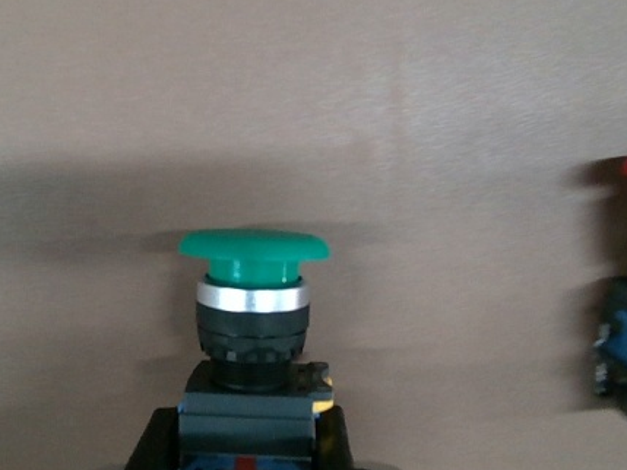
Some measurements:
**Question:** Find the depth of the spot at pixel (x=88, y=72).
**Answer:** 0.156 m

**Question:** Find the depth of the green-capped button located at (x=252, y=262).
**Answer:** 0.139 m

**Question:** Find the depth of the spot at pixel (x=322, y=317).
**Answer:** 0.172 m

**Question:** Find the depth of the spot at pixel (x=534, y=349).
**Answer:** 0.180 m

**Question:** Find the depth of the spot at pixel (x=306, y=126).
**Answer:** 0.164 m

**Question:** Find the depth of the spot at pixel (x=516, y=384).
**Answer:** 0.181 m

